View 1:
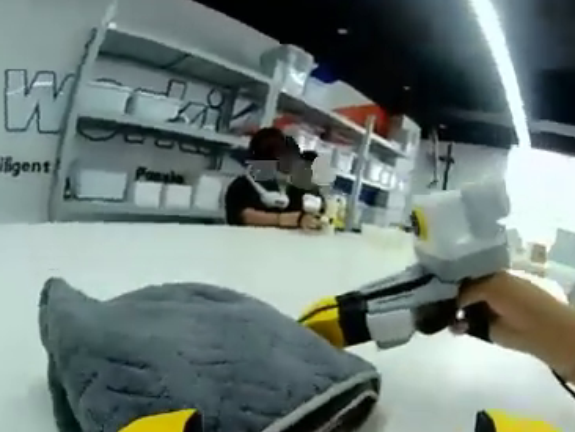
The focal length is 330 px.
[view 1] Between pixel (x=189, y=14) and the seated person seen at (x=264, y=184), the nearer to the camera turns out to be the seated person seen at (x=264, y=184).
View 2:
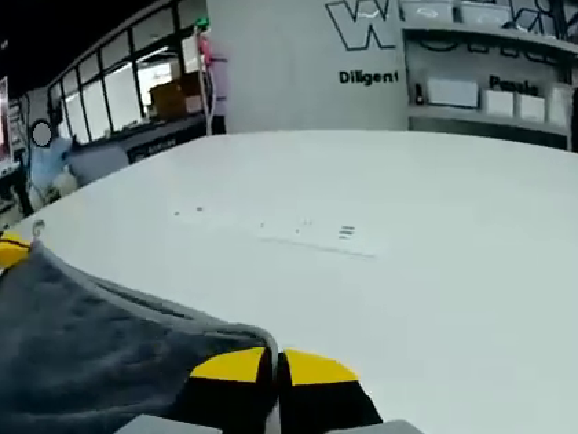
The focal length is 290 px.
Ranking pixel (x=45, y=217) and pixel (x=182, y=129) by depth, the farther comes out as pixel (x=182, y=129).
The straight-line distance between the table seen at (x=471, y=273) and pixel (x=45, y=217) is 0.73 m.
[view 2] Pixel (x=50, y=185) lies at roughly 2.04 m from the camera.
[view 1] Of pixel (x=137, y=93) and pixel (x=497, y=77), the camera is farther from pixel (x=497, y=77).
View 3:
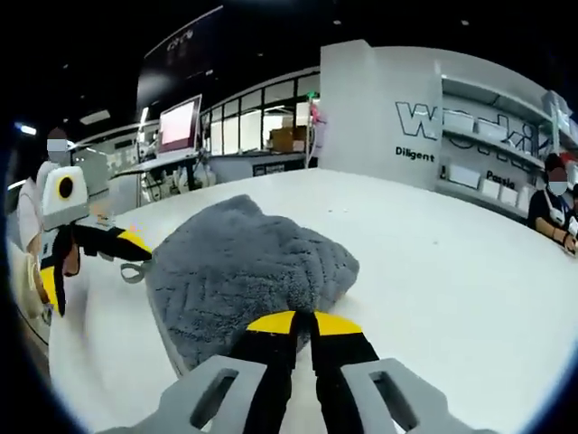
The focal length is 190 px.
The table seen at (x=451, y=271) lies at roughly 0.21 m from the camera.
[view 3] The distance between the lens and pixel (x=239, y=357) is 0.06 m.
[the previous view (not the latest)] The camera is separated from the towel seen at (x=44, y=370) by 0.11 m.
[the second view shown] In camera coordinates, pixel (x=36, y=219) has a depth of 0.47 m.
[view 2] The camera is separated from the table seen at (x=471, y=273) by 0.21 m.
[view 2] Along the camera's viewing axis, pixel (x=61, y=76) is 4.05 m out.
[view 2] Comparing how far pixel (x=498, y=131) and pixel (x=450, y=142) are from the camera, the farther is pixel (x=498, y=131).
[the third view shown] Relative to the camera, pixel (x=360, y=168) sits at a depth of 2.41 m.
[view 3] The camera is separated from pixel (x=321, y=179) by 0.78 m.
